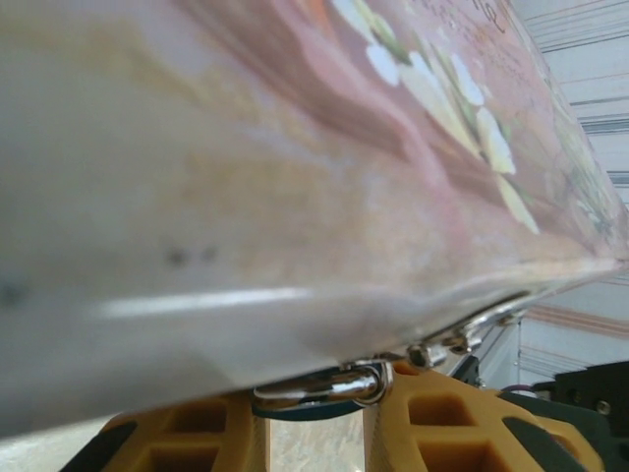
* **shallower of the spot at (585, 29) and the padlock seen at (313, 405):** padlock seen at (313, 405)
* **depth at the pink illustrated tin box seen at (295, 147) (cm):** 5
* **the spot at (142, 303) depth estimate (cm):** 4
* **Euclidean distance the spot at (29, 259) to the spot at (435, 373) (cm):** 7
